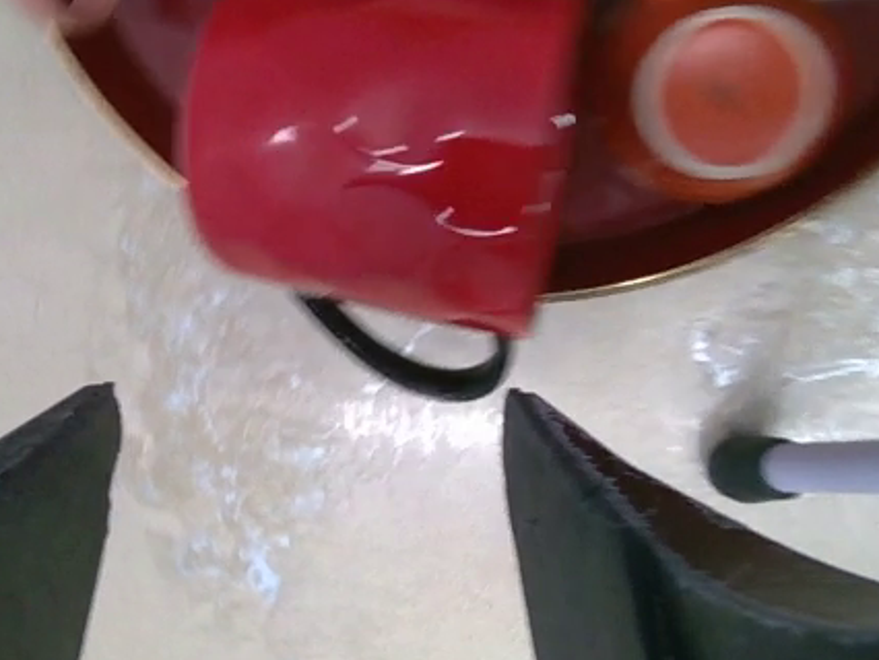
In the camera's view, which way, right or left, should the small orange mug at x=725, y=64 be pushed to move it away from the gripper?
Right.
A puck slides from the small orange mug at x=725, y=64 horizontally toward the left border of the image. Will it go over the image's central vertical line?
Yes.
